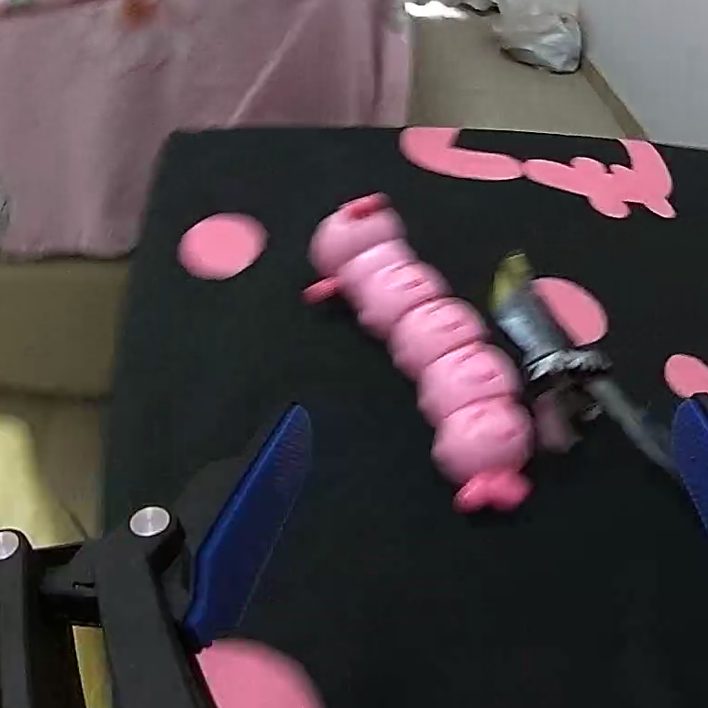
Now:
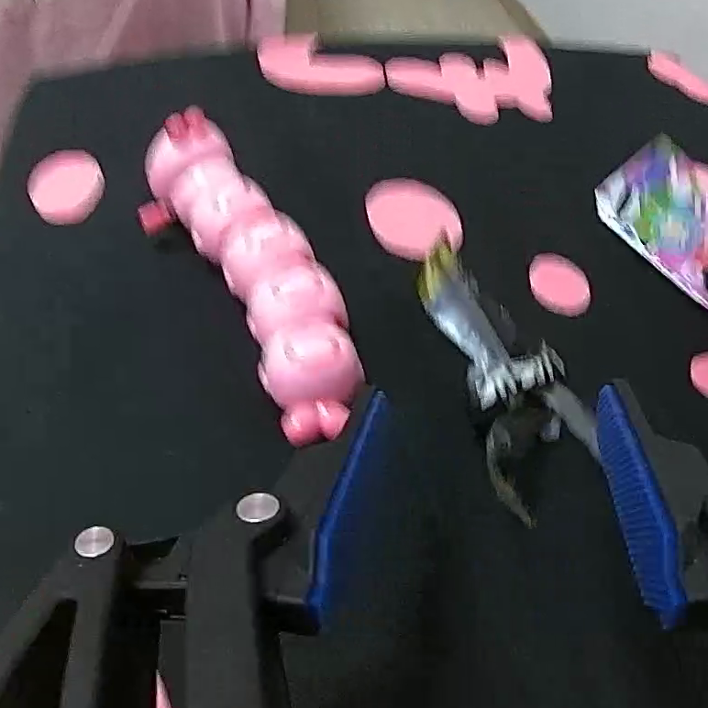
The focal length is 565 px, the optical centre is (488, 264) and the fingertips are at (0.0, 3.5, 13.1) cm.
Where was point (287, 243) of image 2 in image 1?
[470, 328]
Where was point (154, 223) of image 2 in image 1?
[317, 295]
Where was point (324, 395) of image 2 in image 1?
[505, 469]
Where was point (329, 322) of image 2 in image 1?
[512, 404]
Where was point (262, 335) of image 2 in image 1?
[439, 411]
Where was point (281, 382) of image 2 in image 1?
[461, 456]
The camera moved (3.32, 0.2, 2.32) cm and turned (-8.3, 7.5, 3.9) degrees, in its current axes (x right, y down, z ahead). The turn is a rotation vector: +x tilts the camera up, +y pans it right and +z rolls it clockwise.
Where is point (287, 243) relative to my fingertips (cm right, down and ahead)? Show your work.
In image 1: (470, 328)
Lens distortion: too large to triangulate
Depth ≈ 18.7 cm
Right of the camera ≈ -7.0 cm
Down from the camera ≈ -0.7 cm
From the fingertips = (right, down, depth) - fingertips = (-7.0, -0.7, 18.7) - (0.0, 3.5, 13.1) = (-7.0, -4.2, 5.6) cm
Would the fingertips close on that exact spot? no
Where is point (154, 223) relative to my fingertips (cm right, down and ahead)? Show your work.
In image 1: (317, 295)
Lens distortion: too large to triangulate
Depth ≈ 19.6 cm
Right of the camera ≈ -13.3 cm
Down from the camera ≈ -1.6 cm
From the fingertips = (right, down, depth) - fingertips = (-13.3, -1.6, 19.6) - (0.0, 3.5, 13.1) = (-13.3, -5.1, 6.5) cm
Would the fingertips close on that exact spot? no
